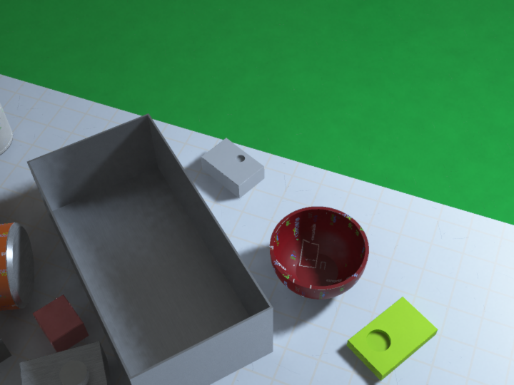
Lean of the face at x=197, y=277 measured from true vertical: 90 degrees
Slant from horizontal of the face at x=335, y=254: 38 degrees
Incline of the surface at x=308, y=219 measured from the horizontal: 81 degrees
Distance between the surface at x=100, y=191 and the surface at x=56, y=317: 176 millimeters
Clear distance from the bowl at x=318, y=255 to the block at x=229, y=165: 80 millimeters
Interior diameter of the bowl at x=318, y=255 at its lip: 91 millimeters
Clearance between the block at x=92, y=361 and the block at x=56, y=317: 17 millimeters
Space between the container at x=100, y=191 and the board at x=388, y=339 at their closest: 72 millimeters
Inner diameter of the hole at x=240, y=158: 11 millimeters
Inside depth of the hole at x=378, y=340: 5 millimeters
